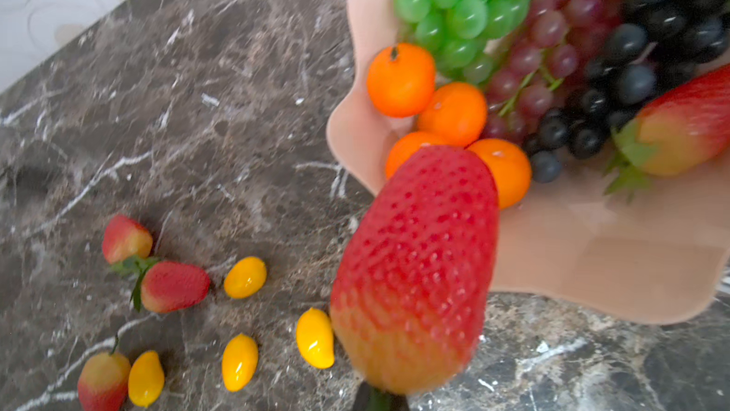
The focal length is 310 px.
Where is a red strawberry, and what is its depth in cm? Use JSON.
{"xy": [418, 270], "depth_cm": 6.8}
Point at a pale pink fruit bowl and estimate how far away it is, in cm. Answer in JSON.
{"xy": [612, 251], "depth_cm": 15.9}
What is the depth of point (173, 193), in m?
0.307
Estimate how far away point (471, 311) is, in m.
0.070
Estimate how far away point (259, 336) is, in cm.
25.4
